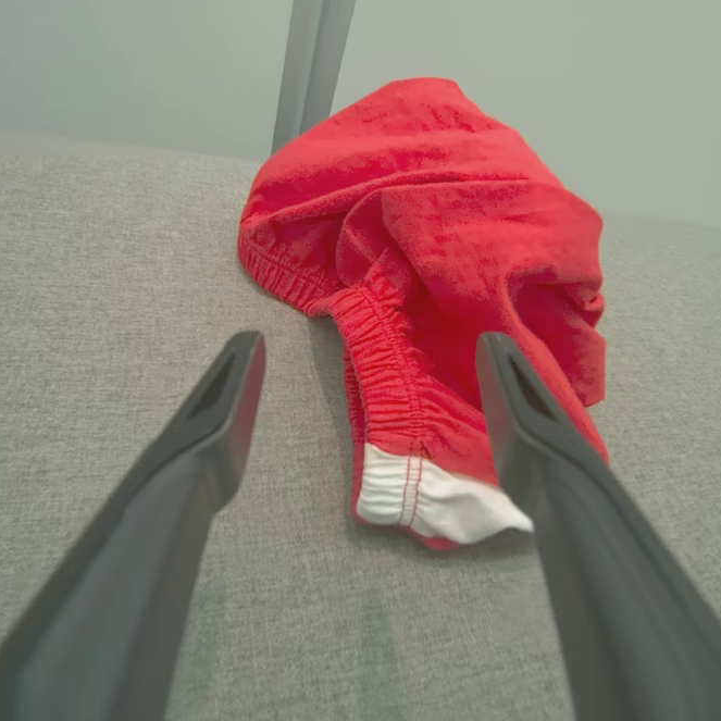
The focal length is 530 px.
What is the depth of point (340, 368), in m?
0.218
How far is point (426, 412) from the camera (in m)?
0.166
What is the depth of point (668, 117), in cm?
74.4
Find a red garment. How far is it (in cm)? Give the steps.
Pixel: (420, 236)
Endpoints: (346, 358), (597, 243)
Size in pixels = sqrt((597 - 346)^2 + (358 - 243)^2) = 276 px
True size: about 9.9 cm
Depth = focal length * true size / size in pixels = 530 * 9.9 / 276 = 19.0 cm
